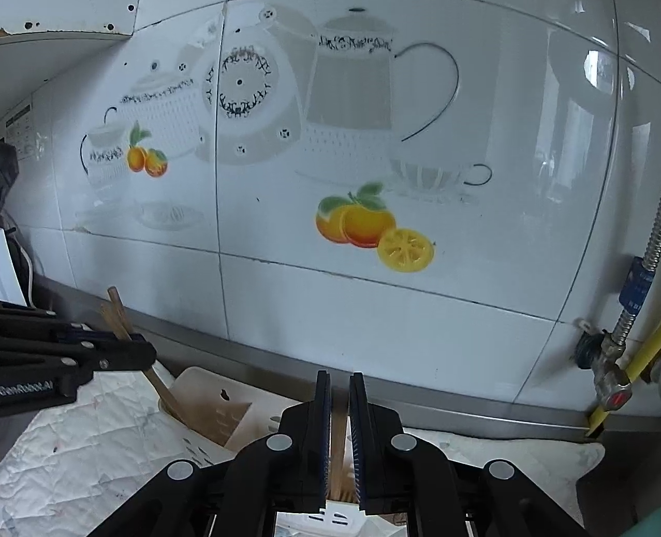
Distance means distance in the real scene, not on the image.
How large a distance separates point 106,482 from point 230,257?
0.314m

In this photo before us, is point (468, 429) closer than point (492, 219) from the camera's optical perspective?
No

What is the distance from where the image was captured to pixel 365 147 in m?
0.229

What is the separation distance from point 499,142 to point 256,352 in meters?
0.312

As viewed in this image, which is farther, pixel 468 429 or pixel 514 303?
pixel 468 429

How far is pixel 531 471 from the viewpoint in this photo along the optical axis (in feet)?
0.870

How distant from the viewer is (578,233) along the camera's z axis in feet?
0.663

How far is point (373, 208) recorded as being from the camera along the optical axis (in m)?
0.247

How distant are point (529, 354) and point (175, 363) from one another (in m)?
0.406

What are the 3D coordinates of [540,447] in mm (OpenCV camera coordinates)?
(232, 189, 251)

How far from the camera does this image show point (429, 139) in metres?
0.214

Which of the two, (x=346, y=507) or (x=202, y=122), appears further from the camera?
(x=202, y=122)

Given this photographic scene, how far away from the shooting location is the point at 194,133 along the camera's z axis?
258mm

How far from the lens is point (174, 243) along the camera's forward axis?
31.6cm

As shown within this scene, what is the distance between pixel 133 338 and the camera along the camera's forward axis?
0.171 meters

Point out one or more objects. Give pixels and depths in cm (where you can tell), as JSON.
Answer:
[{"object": "chopstick", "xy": [337, 457]}, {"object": "teal bottle", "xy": [658, 530]}, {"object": "holder", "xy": [213, 416], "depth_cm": 26.1}]

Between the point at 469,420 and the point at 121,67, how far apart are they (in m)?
0.536

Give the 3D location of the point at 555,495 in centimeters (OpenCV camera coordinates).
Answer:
(29.0, 27.9, 25.0)
